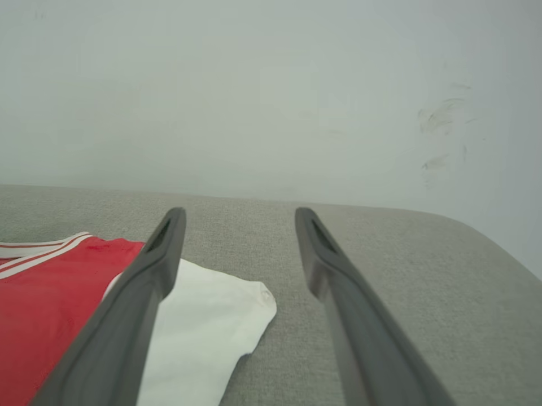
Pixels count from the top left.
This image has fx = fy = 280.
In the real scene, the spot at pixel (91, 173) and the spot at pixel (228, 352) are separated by 542 mm, point to point.
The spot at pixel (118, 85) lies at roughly 478 mm from the camera.
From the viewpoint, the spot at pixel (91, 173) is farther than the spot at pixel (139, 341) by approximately 492 mm.
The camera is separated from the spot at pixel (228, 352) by 188 mm.
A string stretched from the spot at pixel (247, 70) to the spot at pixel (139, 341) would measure 499 mm.
